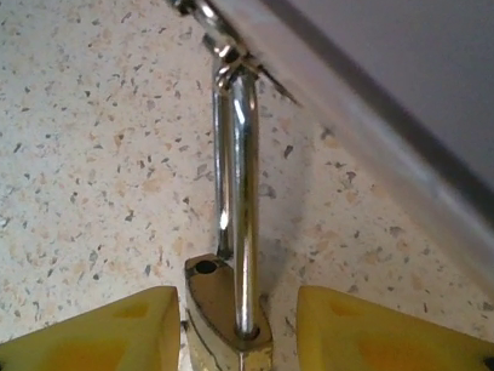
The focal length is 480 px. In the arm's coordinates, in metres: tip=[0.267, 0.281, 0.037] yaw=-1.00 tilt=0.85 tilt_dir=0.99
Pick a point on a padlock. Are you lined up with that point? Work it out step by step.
Padlock: at (229, 354)
Going straight down, the gripper lands at: (237, 310)
Offset right in the image ≈ -0.002 m
Offset up in the image ≈ -0.008 m
Image right, in the arm's axes = (cos(yaw), sin(yaw)) = (cos(-1.00), sin(-1.00)) = (0.540, -0.841)
Image up, in the arm's axes = (-sin(yaw), cos(yaw)) = (0.841, 0.540)
Move = offset right * image right + offset up * image up = -0.002 * (0.540, -0.841) + (-0.008) * (0.841, 0.540) = (-0.008, -0.003) m
Target = tip + move = (0.267, 0.281) + (-0.008, -0.003) = (0.259, 0.278) m
Distance to move = sqrt((-0.008)^2 + (-0.003)^2) = 0.009 m
Lined up (within 0.02 m)? 0.009 < 0.02, so yes
